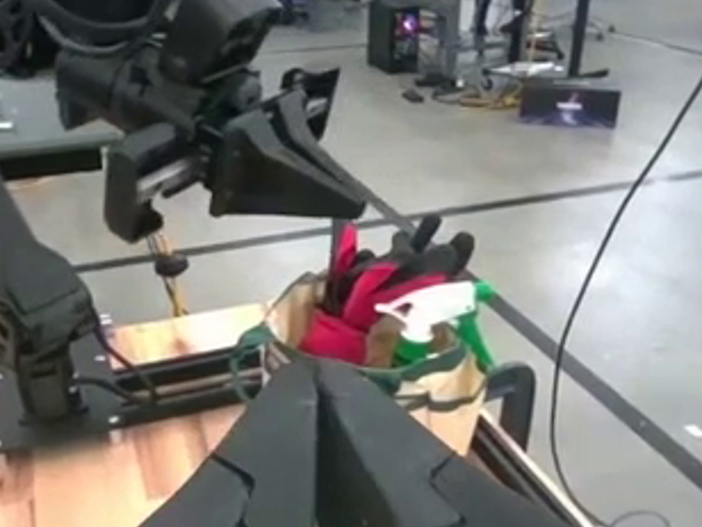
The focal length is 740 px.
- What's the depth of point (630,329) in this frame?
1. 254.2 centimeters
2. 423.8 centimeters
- 1
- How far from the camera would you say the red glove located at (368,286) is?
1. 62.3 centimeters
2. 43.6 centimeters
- 1
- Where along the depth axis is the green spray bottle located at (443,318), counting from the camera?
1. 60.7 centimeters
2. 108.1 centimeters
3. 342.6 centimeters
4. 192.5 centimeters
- 1
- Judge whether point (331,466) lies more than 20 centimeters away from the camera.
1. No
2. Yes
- 1
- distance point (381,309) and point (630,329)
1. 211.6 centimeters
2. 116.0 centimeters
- 1
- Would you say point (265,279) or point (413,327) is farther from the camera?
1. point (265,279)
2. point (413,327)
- 1
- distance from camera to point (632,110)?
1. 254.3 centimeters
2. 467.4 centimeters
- 2
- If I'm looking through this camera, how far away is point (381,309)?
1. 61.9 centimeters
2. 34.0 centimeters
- 1
